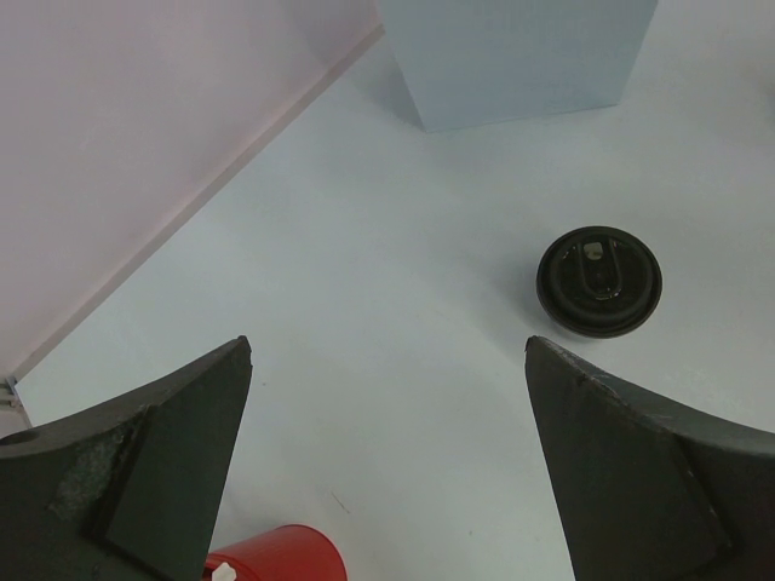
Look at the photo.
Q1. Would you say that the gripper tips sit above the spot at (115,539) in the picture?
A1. yes

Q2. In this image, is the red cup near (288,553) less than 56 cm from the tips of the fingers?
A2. yes

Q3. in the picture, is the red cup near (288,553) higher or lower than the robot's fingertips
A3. lower

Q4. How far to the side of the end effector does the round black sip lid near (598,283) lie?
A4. right 15.8 cm

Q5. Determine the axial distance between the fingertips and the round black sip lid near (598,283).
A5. approx. 14.9 cm

